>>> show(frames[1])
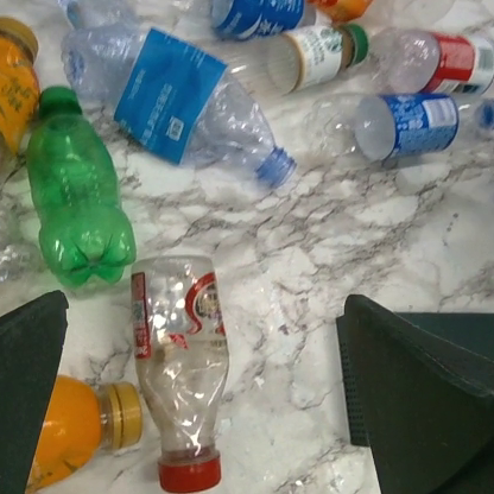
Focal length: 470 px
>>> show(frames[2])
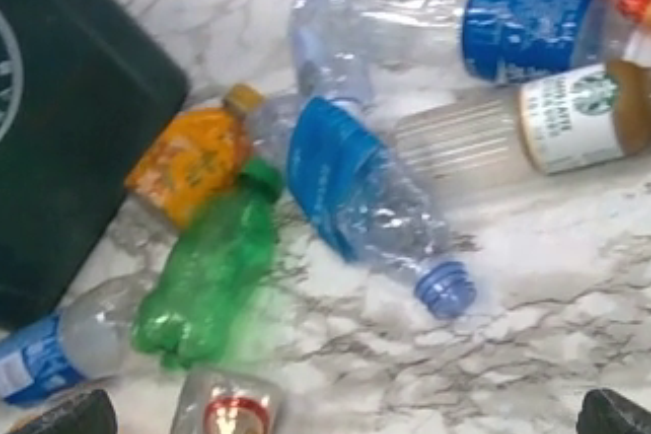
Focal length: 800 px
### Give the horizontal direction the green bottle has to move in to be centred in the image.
right

